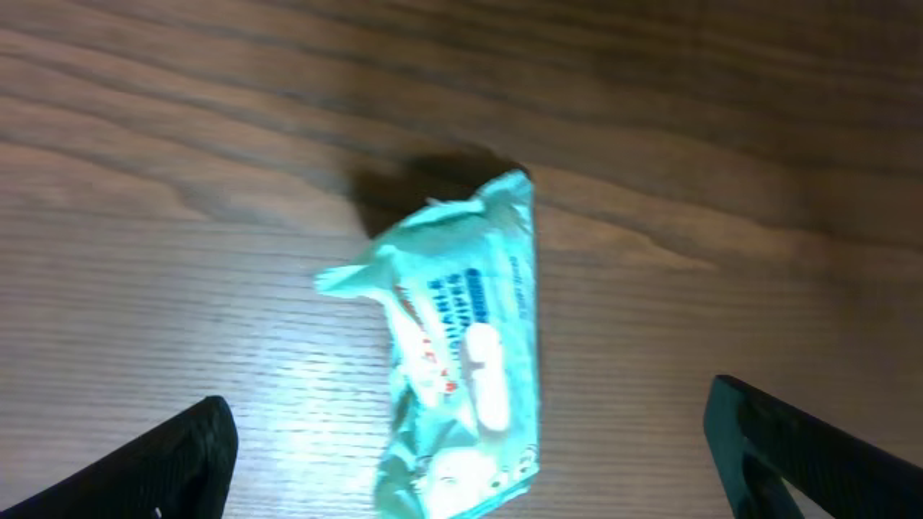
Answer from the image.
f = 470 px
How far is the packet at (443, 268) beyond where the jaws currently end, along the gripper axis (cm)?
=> about 4.8 cm
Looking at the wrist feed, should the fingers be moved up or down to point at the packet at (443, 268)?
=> up
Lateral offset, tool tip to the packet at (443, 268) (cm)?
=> 0.4 cm to the left
